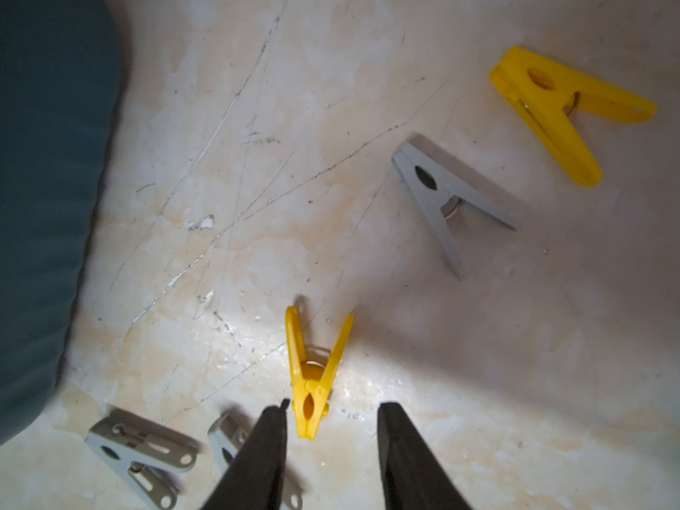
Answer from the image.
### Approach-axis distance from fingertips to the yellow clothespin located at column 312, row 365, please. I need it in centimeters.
4.0 cm

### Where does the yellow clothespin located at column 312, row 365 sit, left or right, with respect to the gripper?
left

